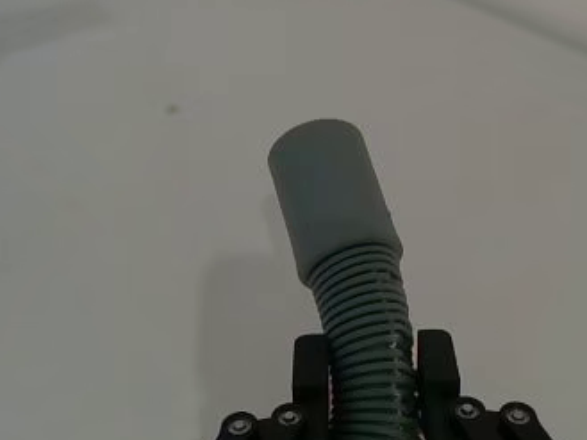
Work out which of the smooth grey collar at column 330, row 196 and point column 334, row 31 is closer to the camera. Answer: The smooth grey collar at column 330, row 196 is in front.
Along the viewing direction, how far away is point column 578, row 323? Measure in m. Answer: Roughly 0.289 metres.
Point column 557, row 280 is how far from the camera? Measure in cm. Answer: Depth: 29.9 centimetres.
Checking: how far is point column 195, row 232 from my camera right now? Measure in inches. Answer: Roughly 11.8 inches.
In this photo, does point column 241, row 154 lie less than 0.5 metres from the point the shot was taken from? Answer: Yes
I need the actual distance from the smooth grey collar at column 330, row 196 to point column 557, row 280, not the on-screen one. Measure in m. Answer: Looks like 0.165 metres.
